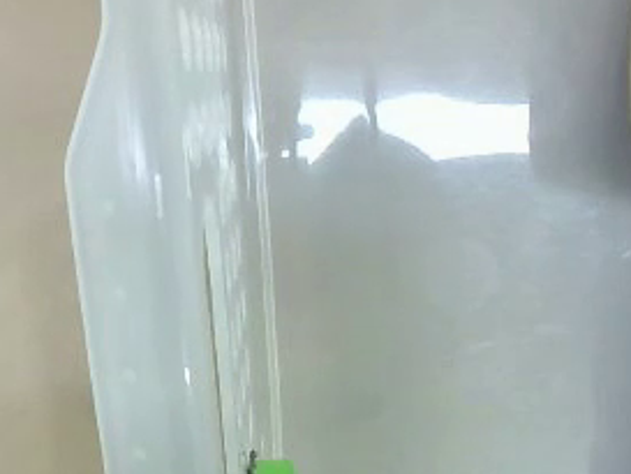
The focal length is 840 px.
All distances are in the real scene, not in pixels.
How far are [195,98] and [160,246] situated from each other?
0.025 meters

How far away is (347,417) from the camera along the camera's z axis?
0.615 feet

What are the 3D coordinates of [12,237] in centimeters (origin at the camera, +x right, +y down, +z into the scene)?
(-6.7, 0.0, 17.7)

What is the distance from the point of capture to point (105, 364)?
85 mm

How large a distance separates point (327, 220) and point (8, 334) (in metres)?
0.077

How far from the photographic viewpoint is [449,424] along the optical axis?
188 mm

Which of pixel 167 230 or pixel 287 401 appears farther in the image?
pixel 287 401

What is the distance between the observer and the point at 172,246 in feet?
0.286

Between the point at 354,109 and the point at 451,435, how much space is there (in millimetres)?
77

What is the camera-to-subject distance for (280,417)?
187mm

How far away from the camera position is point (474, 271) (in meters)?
0.177

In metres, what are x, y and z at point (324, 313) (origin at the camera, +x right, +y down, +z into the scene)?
(0.002, 0.016, 0.179)

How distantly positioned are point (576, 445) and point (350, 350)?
0.061m

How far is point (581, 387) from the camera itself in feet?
0.620

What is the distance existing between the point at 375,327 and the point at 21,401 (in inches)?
3.32

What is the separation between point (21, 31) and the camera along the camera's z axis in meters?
0.166

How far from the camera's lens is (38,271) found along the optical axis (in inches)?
7.05

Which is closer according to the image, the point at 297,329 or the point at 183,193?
the point at 183,193

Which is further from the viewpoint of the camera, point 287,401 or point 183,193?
point 287,401

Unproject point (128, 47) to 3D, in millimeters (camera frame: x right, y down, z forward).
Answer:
(-19, -19, 82)

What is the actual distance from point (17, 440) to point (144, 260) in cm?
12.6
